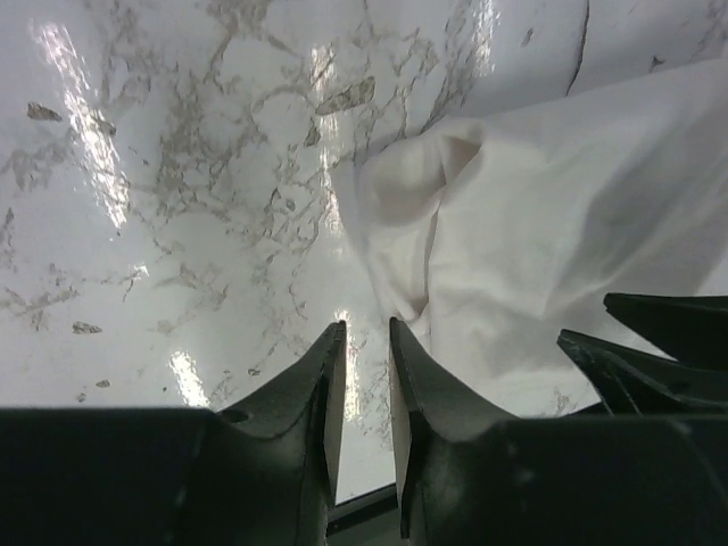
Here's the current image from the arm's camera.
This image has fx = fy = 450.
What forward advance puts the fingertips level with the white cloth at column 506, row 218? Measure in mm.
82 mm
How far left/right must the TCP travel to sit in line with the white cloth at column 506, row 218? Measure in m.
0.070 m to the right
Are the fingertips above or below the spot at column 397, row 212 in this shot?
below
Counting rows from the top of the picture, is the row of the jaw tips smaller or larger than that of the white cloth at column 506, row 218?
larger
